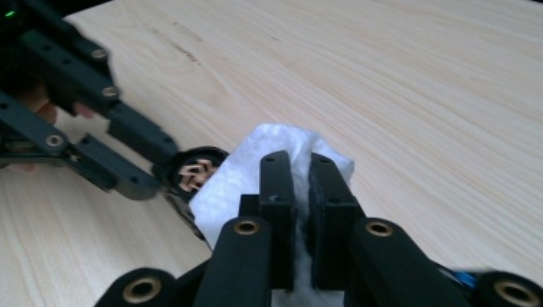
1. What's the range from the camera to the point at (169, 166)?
144 mm
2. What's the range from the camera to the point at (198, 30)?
340 mm
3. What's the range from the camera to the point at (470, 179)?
201 mm
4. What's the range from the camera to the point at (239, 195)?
90 mm
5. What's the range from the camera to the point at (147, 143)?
147 mm
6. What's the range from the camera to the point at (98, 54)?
156 mm
